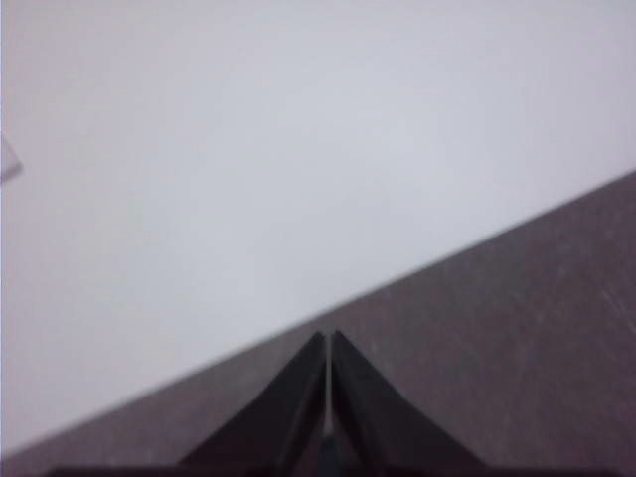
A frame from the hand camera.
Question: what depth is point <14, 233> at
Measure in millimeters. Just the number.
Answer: 775

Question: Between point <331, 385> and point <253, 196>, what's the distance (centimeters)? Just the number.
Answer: 67.1

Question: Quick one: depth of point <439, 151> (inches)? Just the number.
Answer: 29.4

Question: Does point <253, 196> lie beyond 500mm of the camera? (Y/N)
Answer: Y.

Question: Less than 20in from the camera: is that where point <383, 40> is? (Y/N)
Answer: N.

